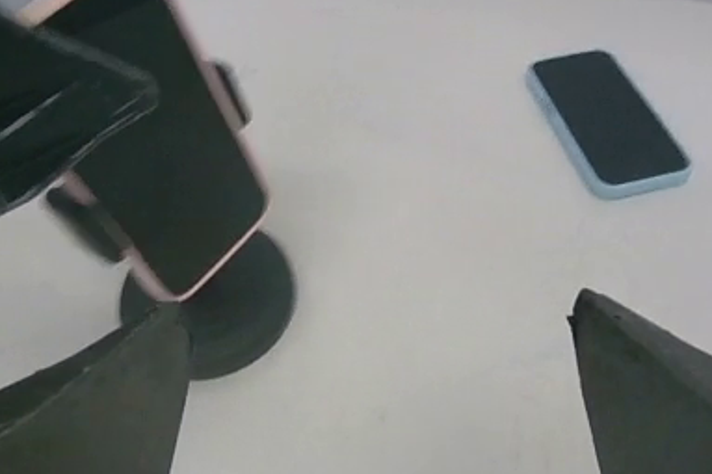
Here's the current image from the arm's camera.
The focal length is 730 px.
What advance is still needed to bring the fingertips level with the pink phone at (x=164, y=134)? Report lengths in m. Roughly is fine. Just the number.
0.13
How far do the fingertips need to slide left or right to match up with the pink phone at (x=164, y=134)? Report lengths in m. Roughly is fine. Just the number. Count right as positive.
-0.09
